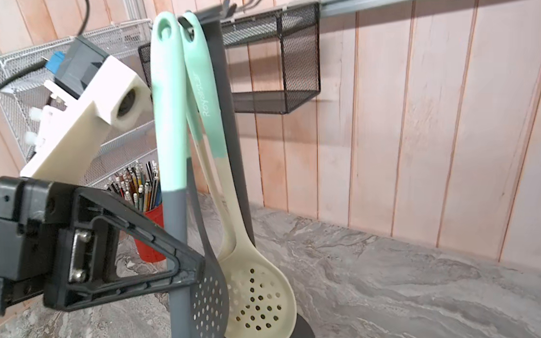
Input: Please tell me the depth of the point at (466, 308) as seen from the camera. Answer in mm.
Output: 512 millimeters
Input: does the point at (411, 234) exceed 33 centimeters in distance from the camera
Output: yes
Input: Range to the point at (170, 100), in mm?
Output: 199 millimeters
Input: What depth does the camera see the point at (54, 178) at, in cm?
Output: 17.7 centimeters
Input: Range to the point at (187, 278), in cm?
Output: 18.1 centimeters
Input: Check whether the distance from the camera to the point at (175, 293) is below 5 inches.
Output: no
